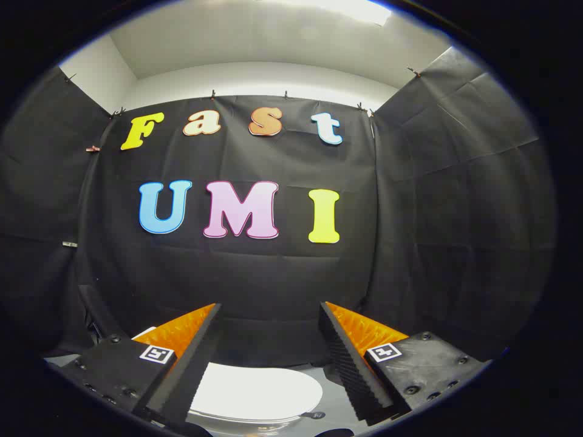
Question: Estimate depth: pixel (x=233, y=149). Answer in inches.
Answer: 41.1 in from the camera.

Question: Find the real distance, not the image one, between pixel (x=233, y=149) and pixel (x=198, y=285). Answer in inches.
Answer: About 33.9 in apart.

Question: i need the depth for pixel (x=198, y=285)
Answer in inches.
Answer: 32.6 in.

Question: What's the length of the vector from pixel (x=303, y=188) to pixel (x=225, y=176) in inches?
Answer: The distance is about 16.8 in.

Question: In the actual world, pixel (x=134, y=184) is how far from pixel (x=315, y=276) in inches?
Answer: Close to 45.8 in.

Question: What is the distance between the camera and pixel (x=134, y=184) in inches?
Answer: Roughly 34.2 in.

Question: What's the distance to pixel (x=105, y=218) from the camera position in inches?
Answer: It's about 30.7 in away.

